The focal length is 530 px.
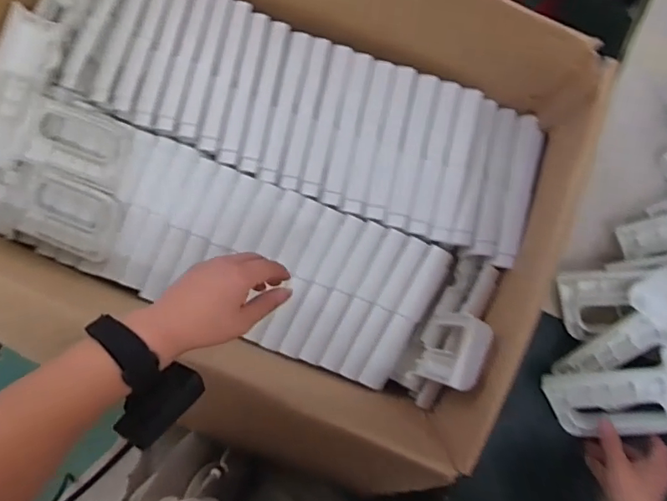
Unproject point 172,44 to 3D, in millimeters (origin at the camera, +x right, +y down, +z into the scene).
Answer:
(-219, -280, 725)

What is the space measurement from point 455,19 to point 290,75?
23.3 cm

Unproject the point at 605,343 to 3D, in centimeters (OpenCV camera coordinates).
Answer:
(30.5, 10.5, 59.2)

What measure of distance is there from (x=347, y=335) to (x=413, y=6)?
41.4cm

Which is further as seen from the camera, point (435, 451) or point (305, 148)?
point (305, 148)

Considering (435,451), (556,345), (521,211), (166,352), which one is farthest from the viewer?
(521,211)

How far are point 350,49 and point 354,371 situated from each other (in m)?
0.431

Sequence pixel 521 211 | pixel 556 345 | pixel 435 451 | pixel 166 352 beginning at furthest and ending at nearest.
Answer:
pixel 521 211, pixel 556 345, pixel 435 451, pixel 166 352

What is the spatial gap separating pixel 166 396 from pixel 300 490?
0.338m

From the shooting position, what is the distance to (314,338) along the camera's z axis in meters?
0.706

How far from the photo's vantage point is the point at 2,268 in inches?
25.81

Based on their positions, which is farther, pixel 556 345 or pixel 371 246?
pixel 371 246

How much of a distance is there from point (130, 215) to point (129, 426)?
0.361m

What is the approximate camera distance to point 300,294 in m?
0.708

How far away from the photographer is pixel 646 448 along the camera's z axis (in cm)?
58.1

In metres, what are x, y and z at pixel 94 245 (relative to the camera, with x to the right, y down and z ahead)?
(-0.307, -0.007, 0.686)

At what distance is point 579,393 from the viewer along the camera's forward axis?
1.907 feet

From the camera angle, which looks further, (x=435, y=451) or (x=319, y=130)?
(x=319, y=130)

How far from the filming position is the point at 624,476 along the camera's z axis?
0.534 m

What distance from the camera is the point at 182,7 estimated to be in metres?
0.723

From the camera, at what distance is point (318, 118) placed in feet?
2.370

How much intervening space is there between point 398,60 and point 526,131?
196 mm

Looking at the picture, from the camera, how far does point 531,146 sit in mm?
706
